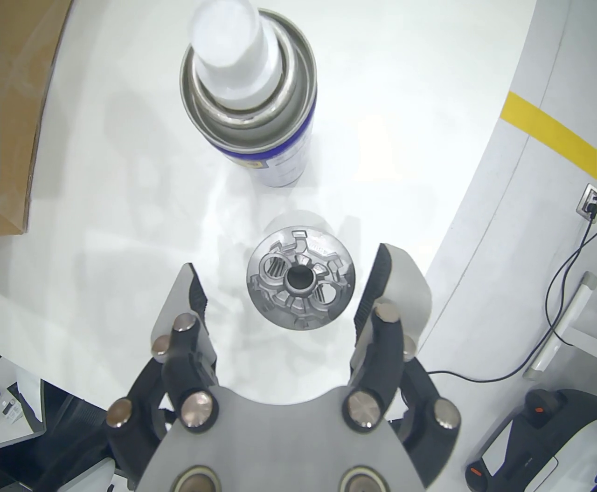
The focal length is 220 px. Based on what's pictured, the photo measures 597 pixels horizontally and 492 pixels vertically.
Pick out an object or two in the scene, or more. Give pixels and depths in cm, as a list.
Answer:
- round metal disc (301,278): 11.3 cm

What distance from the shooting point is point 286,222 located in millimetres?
171

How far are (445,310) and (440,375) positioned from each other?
0.857 feet

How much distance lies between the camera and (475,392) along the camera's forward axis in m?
0.830

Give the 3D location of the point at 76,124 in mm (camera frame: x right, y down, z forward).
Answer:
(-165, -100, 164)

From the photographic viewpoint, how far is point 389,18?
0.438 feet

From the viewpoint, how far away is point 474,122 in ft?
0.470

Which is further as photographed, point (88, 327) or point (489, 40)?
point (88, 327)

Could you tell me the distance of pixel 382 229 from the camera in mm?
164

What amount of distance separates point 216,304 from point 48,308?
0.160 metres

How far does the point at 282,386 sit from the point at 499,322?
0.983m

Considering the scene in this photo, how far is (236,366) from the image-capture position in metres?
0.198

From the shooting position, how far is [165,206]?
174mm

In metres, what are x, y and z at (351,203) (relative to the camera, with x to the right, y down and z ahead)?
(0.046, -0.033, 0.162)

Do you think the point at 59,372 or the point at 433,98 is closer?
the point at 433,98

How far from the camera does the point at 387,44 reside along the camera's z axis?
13.7cm

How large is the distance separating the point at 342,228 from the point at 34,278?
27.3 centimetres

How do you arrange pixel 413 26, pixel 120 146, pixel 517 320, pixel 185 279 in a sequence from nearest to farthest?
pixel 185 279 < pixel 413 26 < pixel 120 146 < pixel 517 320
